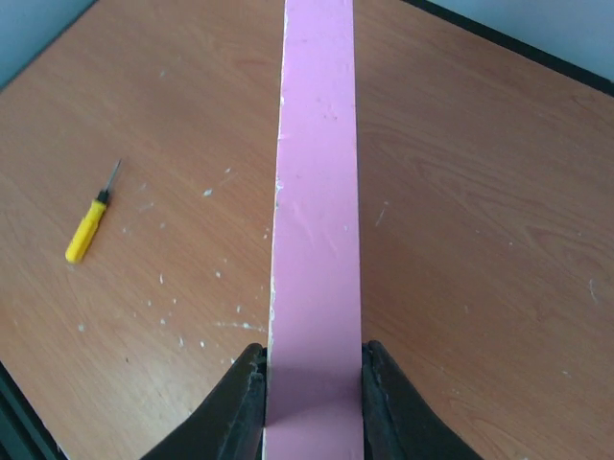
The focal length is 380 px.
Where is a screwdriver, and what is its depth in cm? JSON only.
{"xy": [88, 228], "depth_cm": 47.8}
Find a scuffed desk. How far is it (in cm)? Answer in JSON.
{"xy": [480, 240], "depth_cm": 40.0}
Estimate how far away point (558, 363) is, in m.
0.35
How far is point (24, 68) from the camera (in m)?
0.62
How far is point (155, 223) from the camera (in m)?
0.48
